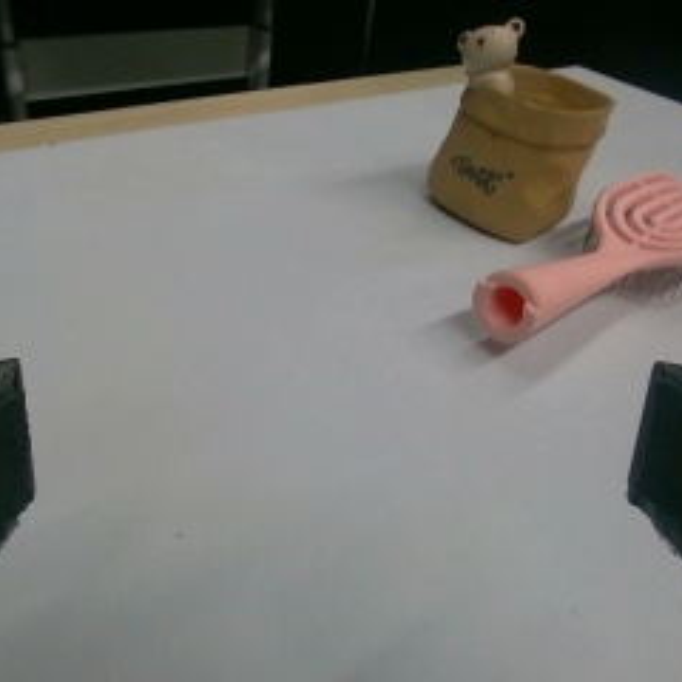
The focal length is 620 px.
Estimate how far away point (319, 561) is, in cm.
18.7
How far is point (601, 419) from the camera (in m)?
0.25
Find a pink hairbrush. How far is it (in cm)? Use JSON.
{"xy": [672, 234], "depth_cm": 31.6}
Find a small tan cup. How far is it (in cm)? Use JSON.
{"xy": [524, 134], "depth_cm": 31.9}
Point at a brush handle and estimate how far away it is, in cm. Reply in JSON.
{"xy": [524, 296], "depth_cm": 25.2}
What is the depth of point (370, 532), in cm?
19.7
